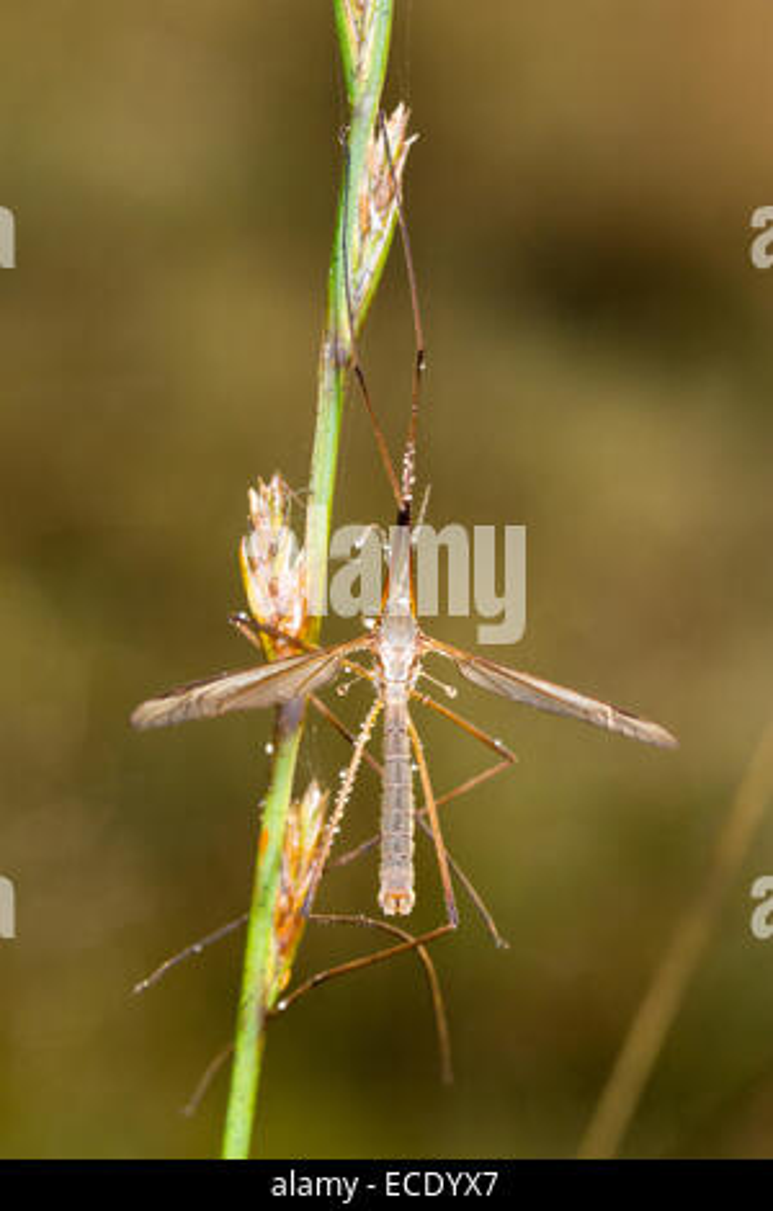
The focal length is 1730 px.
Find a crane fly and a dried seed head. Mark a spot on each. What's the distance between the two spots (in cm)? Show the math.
Crane fly: at (395, 676), depth: about 11.7 cm
Dried seed head: at (295, 885), depth: about 9.9 cm
Difference in the image plane: about 1.3 cm
Depth difference = 11.7 - 9.9 = 1.8 cm
Distance = sqrt(difference in the image plane^2 + depth difference^2) = sqrt(1.3^2 + 1.8^2) = 2.2 cm
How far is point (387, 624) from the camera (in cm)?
11.5
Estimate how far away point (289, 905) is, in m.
0.098
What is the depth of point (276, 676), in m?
0.101
